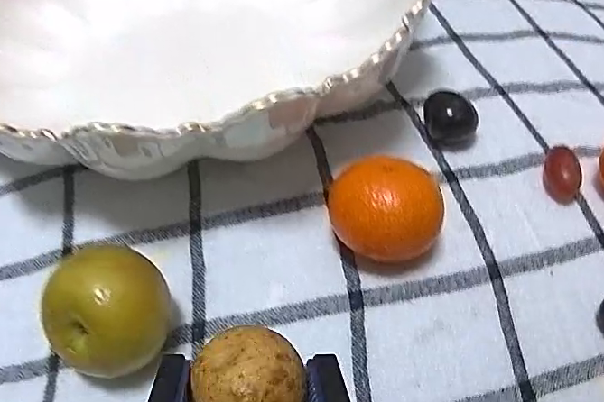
the depth move for the white scalloped bowl at (206,17) to reach the round tan speckled fruit at (246,383), relative to the camera, is closer
The side of the image the white scalloped bowl at (206,17) must move toward to reach the green apple is the left.
In terms of distance from the viewer, the white scalloped bowl at (206,17) is, compared with the green apple, farther.
